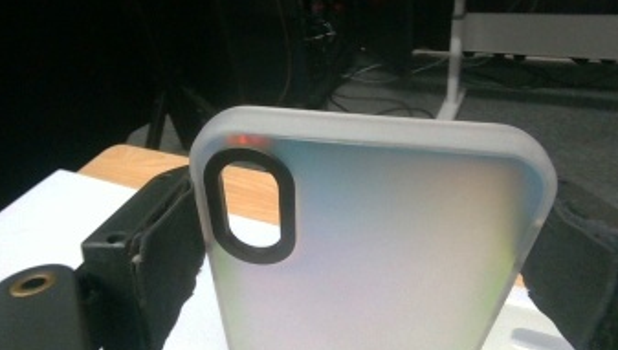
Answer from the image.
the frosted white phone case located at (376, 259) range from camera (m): 0.084
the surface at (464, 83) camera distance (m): 1.796
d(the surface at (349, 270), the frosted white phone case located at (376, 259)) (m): 0.007
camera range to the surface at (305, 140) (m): 0.072
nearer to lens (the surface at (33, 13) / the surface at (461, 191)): surface at (461, 191)
